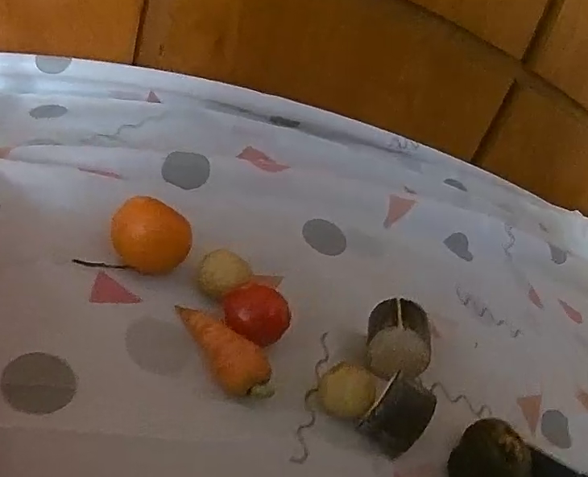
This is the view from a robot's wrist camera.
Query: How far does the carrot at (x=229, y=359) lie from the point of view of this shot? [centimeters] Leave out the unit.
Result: 19.8
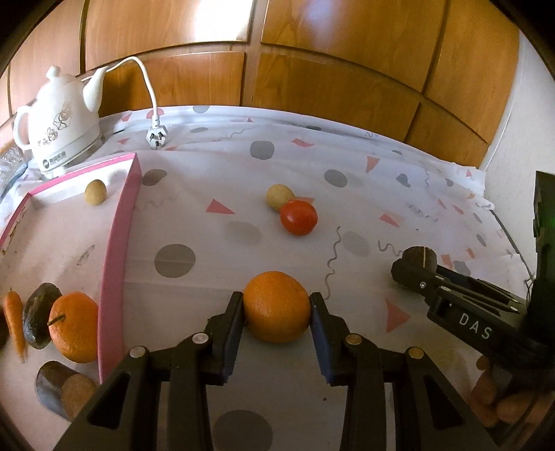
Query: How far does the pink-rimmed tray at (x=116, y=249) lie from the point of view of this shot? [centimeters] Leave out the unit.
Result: 11.1
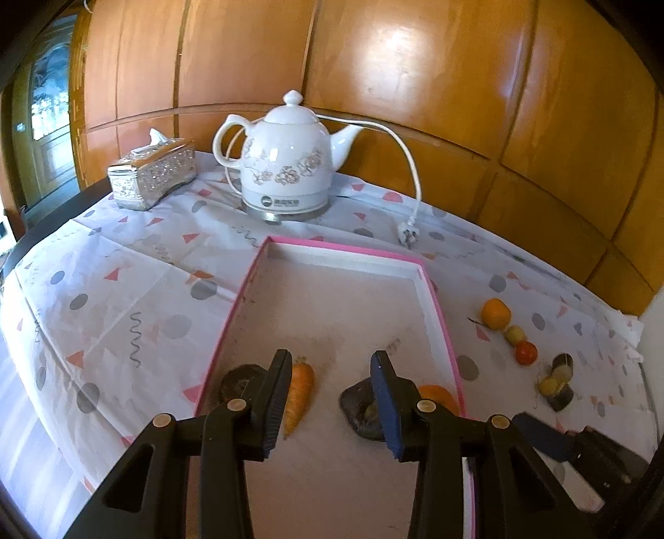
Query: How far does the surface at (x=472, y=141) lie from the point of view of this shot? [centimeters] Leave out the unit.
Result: 35.0
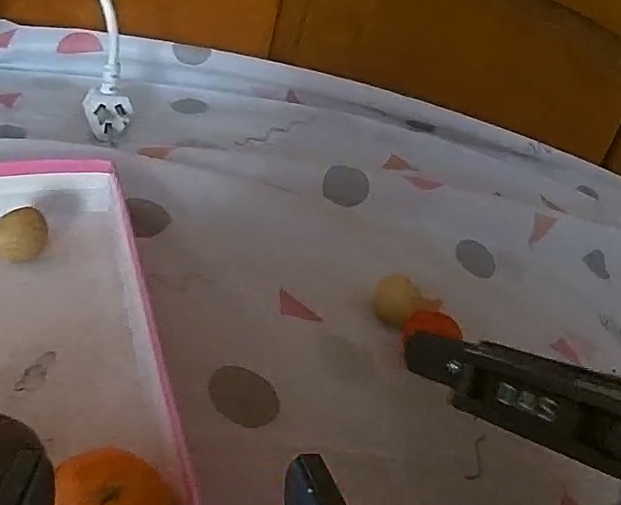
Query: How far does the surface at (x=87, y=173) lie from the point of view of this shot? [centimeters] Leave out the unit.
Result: 26.3
